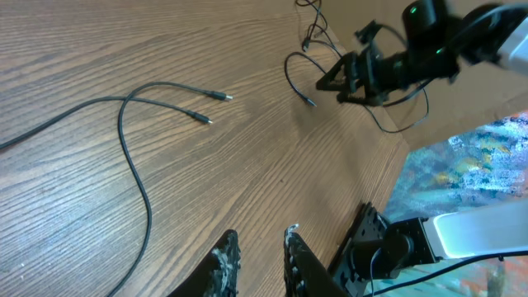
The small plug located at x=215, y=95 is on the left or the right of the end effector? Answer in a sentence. Horizontally, the small plug located at x=215, y=95 is offset from the gripper to the left.
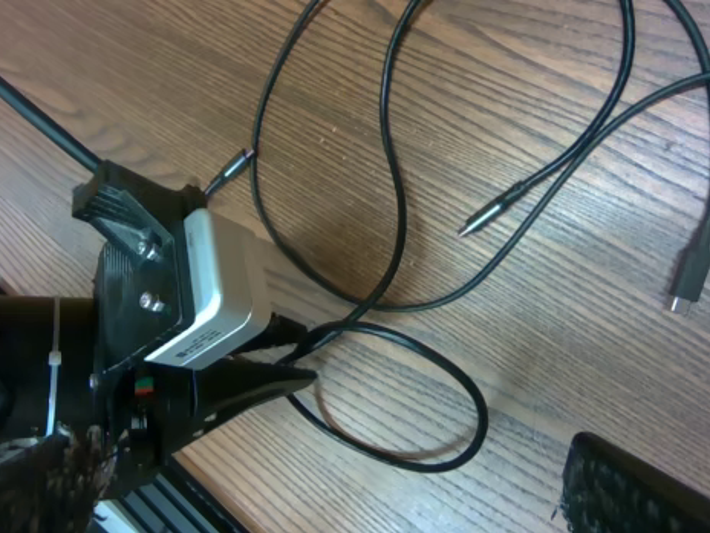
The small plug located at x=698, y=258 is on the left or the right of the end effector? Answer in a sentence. Horizontally, the small plug located at x=698, y=258 is offset from the gripper to the right.
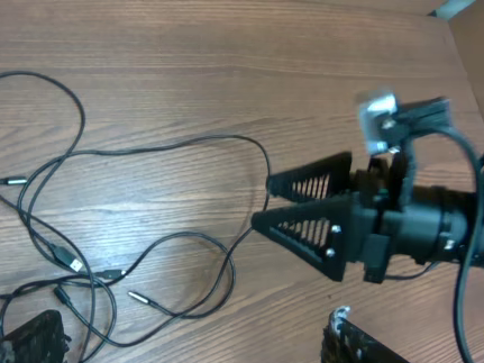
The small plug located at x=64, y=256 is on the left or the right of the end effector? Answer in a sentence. Horizontally, the small plug located at x=64, y=256 is offset from the gripper to the left.
